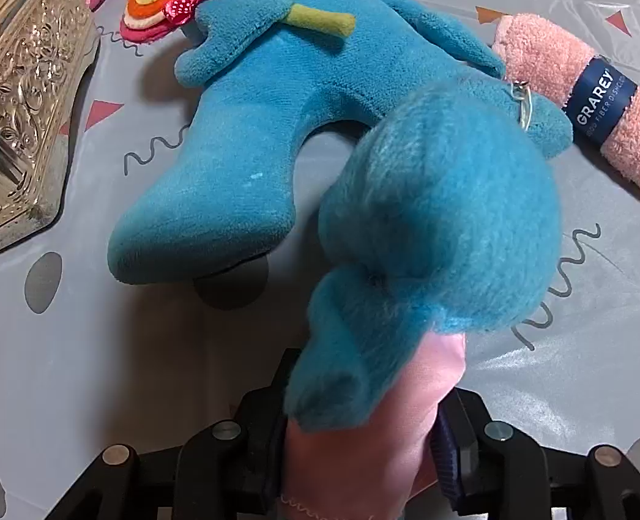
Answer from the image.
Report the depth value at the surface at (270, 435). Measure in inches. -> The camera is 3.1 inches from the surface at (270, 435).
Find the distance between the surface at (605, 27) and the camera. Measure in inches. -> 7.0 inches or so.
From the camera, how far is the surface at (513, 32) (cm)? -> I'd say 13.9 centimeters.
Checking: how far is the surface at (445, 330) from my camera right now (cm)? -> Roughly 7.1 centimeters.
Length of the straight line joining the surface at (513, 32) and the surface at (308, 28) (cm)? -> 10.3 centimeters or so.
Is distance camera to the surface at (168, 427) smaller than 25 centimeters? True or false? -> true
